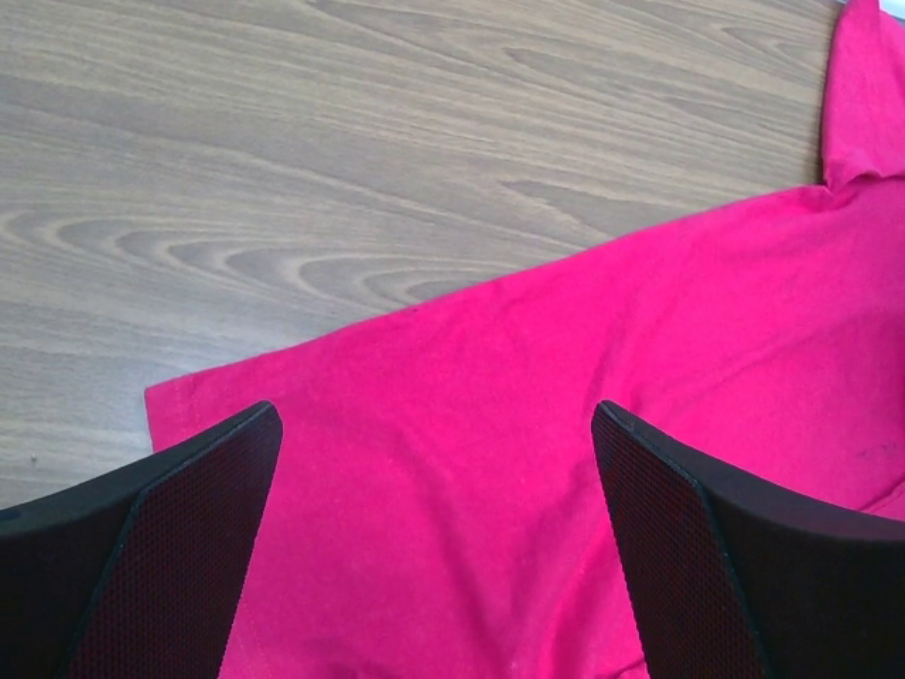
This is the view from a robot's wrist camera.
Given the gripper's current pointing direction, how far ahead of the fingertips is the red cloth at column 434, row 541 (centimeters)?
1.8cm
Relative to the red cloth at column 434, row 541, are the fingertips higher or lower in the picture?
higher
